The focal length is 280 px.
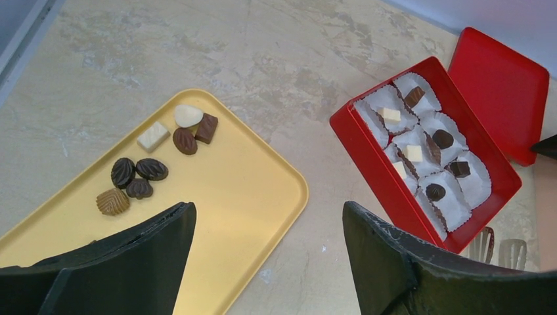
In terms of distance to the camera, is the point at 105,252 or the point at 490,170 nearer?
the point at 105,252

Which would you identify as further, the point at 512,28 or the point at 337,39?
the point at 512,28

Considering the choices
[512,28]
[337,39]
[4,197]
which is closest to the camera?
[4,197]

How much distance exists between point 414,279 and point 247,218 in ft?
0.97

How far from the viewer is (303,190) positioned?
382 millimetres

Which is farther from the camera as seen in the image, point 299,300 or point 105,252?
point 299,300

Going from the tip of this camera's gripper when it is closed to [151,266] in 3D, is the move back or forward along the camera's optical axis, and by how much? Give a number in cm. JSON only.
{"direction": "back", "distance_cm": 5.1}

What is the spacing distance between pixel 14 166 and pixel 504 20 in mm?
836

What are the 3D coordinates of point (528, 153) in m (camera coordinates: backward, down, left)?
(-0.537, -0.012, -0.473)

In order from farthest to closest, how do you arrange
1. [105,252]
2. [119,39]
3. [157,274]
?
[119,39]
[157,274]
[105,252]

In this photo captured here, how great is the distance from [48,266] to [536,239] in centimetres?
67.0

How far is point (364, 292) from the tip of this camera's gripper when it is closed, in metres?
0.06

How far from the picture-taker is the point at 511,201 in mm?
500

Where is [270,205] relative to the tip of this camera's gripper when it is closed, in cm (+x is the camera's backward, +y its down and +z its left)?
(-21.8, 3.3, 0.8)

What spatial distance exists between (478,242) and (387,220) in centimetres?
17.3

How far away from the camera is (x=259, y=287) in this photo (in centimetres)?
33.9

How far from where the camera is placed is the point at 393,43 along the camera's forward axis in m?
0.52

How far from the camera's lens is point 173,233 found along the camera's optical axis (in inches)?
4.56

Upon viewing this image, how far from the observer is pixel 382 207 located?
16.47 inches

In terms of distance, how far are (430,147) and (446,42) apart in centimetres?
26.2

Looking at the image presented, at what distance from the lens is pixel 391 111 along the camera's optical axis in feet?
1.47

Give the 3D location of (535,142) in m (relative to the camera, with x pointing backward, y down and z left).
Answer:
(-0.547, -0.036, -0.495)

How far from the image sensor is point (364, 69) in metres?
0.48

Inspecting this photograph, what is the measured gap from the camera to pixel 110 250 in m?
0.08

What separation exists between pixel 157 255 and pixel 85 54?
1.192 ft

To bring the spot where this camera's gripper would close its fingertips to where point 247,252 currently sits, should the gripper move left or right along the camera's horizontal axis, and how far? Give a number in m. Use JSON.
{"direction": "left", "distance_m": 0.035}

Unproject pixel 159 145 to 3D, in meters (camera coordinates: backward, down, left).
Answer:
(-0.345, -0.018, 0.151)
